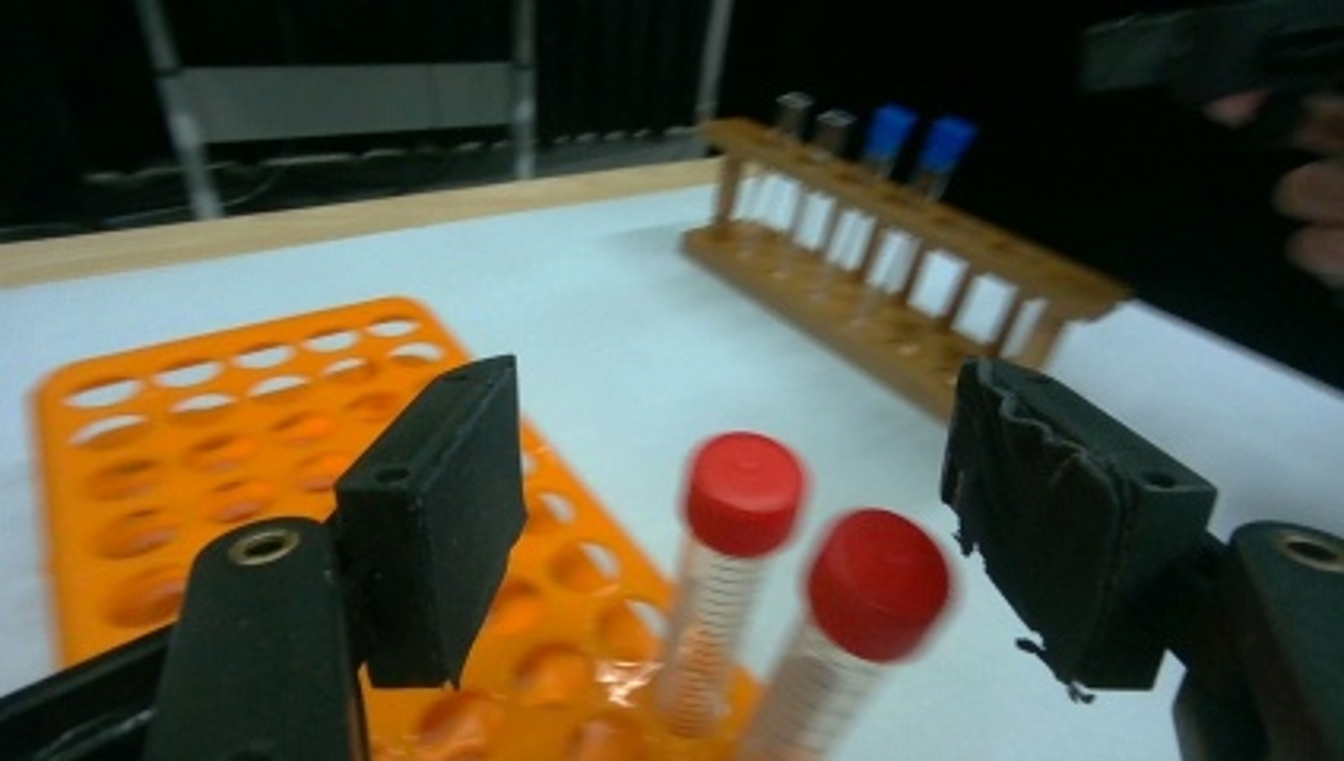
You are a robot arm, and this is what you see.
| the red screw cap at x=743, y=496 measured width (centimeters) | 1.8 |
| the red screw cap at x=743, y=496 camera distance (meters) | 0.111 |
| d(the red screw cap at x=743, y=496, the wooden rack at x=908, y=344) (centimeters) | 28.8 |
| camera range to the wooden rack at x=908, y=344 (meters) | 0.371 |
